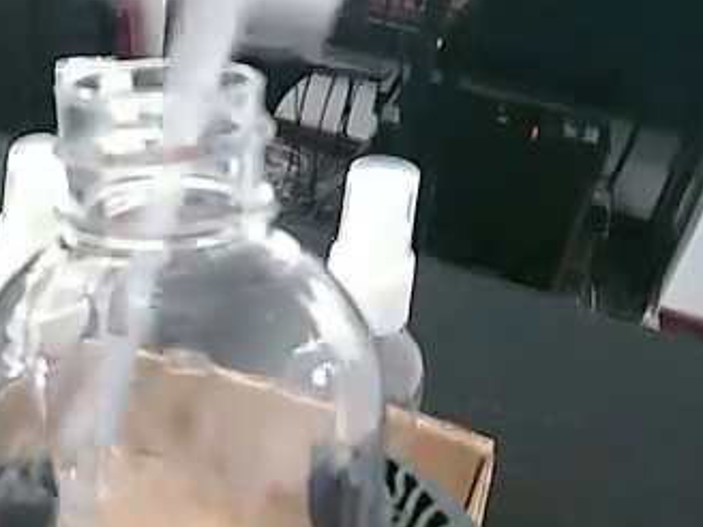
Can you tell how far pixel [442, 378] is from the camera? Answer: 394 millimeters
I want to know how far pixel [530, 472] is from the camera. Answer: 359 millimeters
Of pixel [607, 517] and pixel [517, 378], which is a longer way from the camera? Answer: pixel [517, 378]
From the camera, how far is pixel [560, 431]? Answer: 379 millimeters
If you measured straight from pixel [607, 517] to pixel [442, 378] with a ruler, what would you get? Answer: 82 millimeters
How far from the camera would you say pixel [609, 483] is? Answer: 362 millimeters
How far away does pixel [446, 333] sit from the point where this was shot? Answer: 418 millimeters
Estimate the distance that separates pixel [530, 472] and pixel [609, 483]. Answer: 29 millimeters
